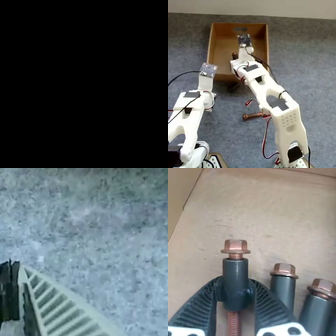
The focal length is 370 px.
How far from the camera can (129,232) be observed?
4.94 inches

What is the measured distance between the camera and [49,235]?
0.124 meters

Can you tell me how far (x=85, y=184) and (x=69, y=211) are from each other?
0.034 feet

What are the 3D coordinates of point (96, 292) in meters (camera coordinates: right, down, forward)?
(0.004, 0.014, 0.129)

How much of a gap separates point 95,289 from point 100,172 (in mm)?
39

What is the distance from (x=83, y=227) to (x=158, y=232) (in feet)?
0.080

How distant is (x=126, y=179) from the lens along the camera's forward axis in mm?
122

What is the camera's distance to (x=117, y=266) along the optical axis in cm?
12.8

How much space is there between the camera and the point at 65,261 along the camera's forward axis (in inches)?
4.97

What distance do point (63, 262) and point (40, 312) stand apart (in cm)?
3.0

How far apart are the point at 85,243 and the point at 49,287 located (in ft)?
0.078

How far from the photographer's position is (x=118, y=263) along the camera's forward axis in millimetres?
127

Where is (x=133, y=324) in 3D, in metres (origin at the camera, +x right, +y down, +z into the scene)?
(0.016, 0.024, 0.132)

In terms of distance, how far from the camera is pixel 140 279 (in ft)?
0.423

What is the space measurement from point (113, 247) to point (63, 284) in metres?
0.021

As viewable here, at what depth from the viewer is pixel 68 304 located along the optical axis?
0.336 ft

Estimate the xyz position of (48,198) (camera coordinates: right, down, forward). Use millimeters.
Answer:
(-12, -17, 122)

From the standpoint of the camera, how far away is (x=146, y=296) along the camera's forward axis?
130 millimetres

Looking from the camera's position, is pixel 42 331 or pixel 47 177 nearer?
pixel 42 331

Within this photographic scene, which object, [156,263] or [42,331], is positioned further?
[156,263]
